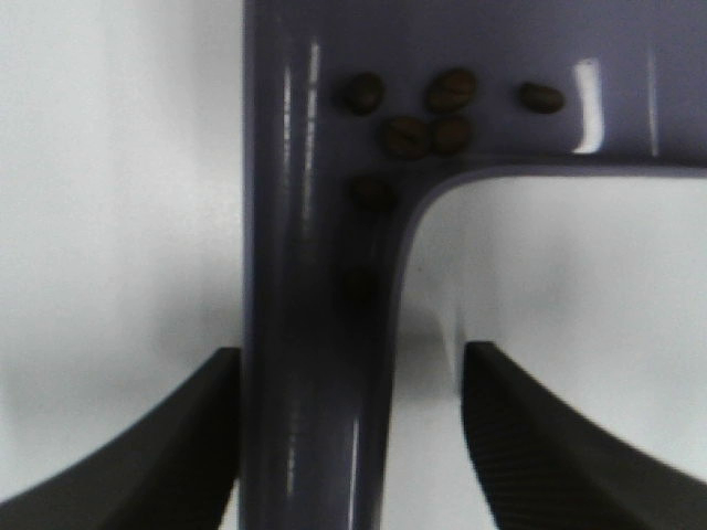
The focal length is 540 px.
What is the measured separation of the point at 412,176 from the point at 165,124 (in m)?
0.06

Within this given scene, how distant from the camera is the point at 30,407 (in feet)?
0.43

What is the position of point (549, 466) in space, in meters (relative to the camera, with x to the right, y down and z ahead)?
(0.033, 0.038, 0.093)

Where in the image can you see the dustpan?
[314,332]

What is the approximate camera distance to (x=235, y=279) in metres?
0.13

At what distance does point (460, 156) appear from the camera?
124mm

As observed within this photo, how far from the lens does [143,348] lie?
129mm

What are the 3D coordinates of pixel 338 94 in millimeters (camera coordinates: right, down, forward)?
(-3, -32, 118)

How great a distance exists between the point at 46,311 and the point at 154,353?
0.03 m

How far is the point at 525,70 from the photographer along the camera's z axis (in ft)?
0.39

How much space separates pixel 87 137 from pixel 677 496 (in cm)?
12.1

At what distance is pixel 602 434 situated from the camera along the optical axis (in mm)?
82

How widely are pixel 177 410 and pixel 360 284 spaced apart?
0.157ft

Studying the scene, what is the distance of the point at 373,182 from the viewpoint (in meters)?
0.12

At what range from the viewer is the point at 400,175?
4.84 inches
